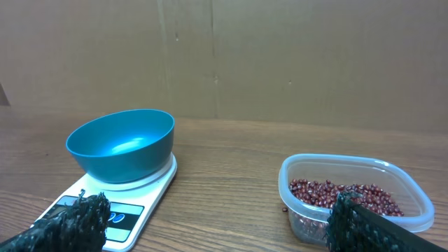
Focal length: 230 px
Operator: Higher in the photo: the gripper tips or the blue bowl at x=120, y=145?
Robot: The blue bowl at x=120, y=145.
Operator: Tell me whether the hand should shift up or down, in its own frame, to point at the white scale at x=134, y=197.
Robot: down
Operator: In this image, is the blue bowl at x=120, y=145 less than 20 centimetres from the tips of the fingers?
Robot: Nope.
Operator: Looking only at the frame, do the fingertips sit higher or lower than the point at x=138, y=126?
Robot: Lower.
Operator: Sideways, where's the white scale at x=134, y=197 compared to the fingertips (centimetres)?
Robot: left 13
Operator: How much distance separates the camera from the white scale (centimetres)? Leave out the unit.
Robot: 34
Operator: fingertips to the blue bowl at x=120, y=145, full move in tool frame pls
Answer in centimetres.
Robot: left 20, then down 15, then forward 31
